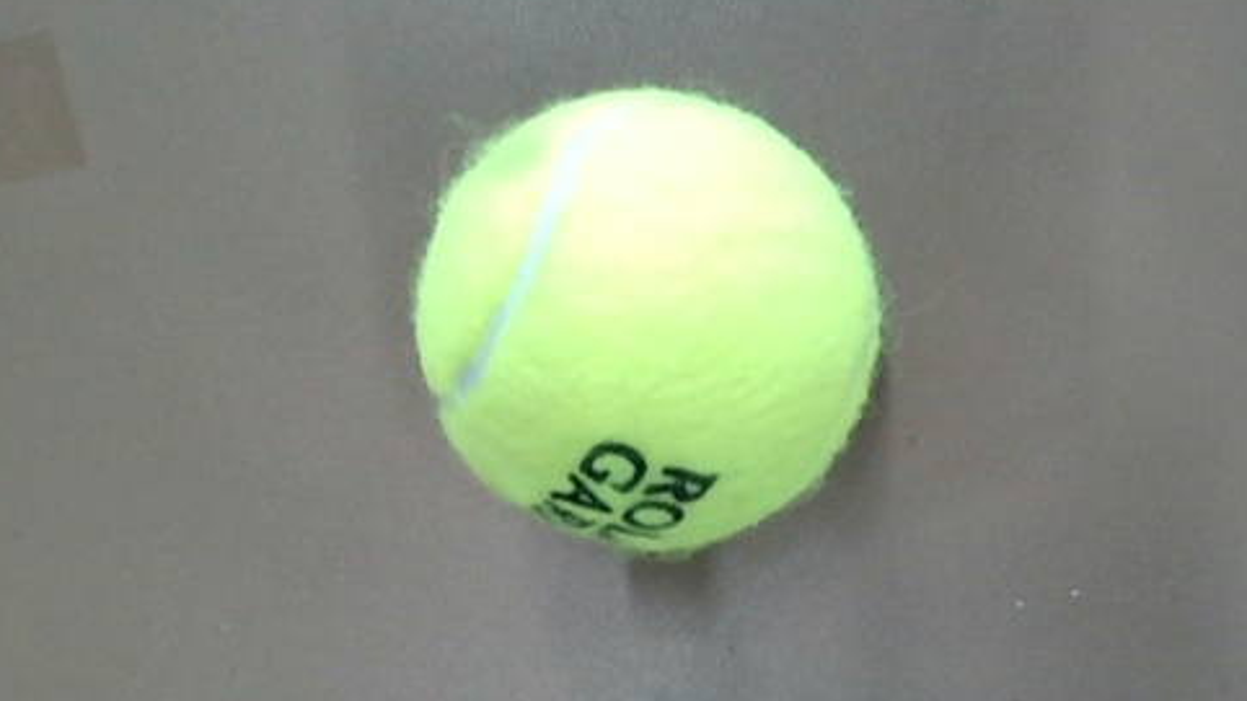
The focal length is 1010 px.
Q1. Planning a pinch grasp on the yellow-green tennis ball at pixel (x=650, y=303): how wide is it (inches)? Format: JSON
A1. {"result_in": 2.5}

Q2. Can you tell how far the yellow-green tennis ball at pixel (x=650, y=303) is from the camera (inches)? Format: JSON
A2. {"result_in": 4.8}

